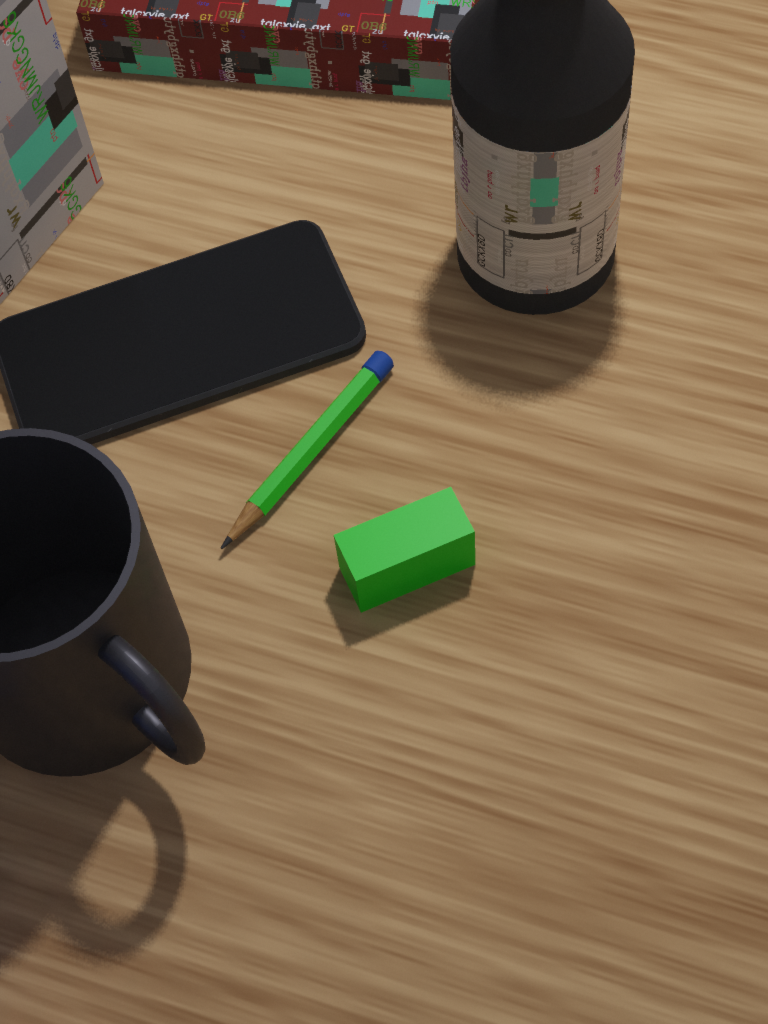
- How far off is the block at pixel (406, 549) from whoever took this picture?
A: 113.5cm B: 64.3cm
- B: 64.3cm
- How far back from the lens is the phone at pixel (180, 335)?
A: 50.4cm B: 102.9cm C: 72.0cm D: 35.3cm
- C: 72.0cm
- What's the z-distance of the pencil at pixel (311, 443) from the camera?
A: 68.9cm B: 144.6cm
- A: 68.9cm
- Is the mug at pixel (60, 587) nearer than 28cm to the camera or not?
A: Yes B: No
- B: No
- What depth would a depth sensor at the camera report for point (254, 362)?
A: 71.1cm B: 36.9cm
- A: 71.1cm
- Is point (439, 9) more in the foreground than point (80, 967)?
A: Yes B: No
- B: No
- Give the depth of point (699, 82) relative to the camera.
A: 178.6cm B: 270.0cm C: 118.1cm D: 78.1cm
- D: 78.1cm
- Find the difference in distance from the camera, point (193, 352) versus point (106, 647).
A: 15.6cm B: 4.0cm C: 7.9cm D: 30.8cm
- A: 15.6cm
